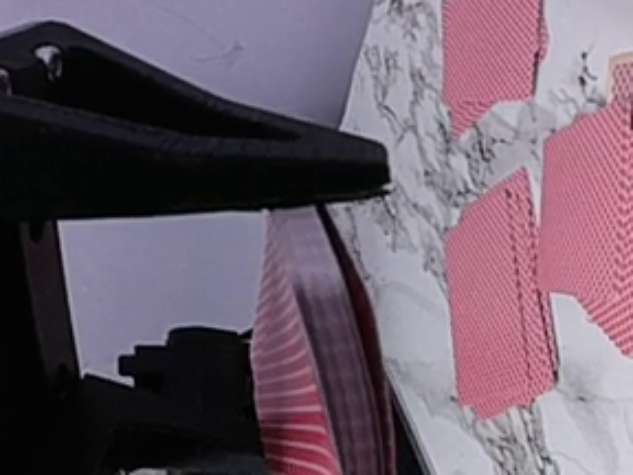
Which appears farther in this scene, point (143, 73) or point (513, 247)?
point (513, 247)

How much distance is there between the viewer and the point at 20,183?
0.100 meters

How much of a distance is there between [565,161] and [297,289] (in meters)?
0.201

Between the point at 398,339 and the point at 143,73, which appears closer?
the point at 143,73

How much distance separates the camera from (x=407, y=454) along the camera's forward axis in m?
0.419

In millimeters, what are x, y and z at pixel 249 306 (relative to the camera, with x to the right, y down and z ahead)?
(-65, 67, 732)

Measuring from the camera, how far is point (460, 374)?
1.195 ft

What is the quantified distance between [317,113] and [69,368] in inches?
17.76

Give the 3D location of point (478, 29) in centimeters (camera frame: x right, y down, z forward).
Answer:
(8.0, -10.3, 36.1)

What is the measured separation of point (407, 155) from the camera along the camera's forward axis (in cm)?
44.5

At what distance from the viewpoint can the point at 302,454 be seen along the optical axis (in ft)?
0.378

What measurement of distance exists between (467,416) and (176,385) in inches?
6.34

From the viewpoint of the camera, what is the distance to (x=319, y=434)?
0.351 feet

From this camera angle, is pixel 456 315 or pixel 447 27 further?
pixel 447 27

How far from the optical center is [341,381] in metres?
0.101

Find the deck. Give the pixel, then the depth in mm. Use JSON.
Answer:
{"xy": [319, 385], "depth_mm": 102}

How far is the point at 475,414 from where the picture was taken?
34.6 cm

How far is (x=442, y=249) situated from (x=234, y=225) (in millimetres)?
316
